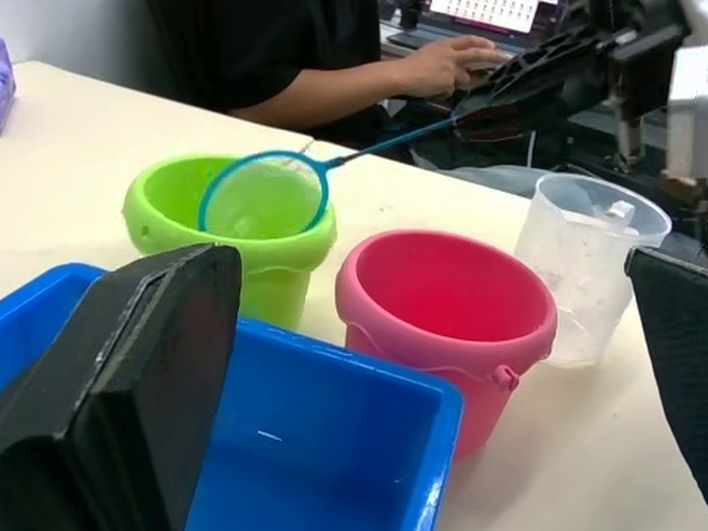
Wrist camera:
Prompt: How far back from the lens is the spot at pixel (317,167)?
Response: 13.5 inches.

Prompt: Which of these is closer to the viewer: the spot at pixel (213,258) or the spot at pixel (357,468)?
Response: The spot at pixel (213,258).

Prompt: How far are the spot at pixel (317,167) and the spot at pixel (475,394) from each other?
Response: 6.4 inches.

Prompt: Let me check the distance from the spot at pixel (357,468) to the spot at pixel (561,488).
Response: 4.6 inches.

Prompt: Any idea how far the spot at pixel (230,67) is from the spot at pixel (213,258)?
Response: 35.9 inches.

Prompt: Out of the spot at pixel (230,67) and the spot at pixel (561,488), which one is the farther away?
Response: The spot at pixel (230,67).

